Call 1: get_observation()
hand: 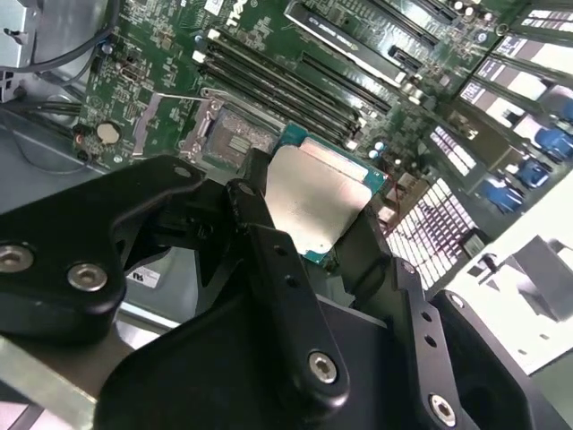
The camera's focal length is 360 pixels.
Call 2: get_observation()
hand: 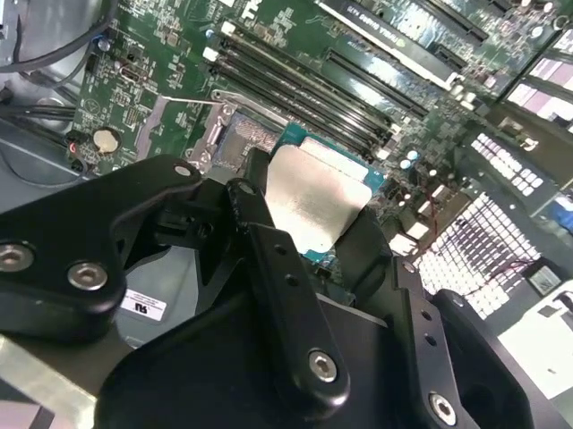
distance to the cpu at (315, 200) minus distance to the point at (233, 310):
6.8 cm
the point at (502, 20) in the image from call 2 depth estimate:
24.2 cm
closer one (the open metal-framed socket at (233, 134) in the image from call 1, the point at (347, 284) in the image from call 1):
the point at (347, 284) in the image from call 1
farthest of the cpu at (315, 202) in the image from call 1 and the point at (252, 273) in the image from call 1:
the cpu at (315, 202) in the image from call 1
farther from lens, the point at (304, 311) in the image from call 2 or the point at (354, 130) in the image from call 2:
the point at (354, 130) in the image from call 2
